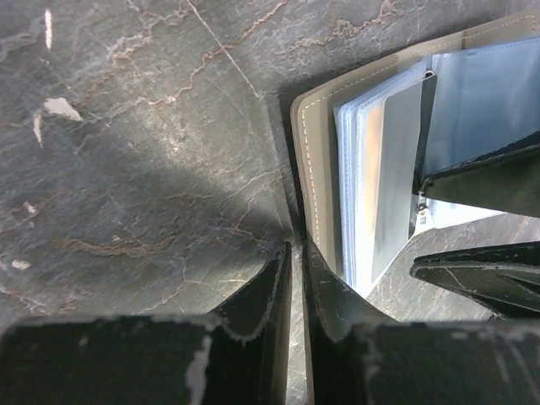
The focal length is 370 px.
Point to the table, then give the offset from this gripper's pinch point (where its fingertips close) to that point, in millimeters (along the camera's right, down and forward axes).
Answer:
[105, 126], offset (-54, -39, -50)

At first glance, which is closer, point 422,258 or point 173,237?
point 173,237

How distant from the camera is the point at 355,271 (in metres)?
0.155

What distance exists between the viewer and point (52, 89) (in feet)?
0.295

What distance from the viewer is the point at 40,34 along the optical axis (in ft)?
0.279

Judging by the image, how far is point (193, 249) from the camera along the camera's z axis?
0.128 meters

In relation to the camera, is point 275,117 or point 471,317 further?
point 471,317

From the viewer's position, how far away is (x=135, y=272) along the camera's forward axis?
119 mm

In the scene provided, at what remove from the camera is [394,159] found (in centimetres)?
15.0

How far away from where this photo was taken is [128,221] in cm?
11.2

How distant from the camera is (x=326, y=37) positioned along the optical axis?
12.6cm

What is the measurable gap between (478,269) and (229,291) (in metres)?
0.097

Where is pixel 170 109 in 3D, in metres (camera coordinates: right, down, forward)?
(-0.028, -0.027, 0.106)

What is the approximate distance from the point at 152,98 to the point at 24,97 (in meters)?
0.029

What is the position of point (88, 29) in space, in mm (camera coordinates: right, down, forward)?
(-43, -41, 90)

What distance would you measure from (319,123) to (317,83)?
16mm

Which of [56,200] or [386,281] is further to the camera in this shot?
[386,281]

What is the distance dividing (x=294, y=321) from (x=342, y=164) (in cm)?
8.3
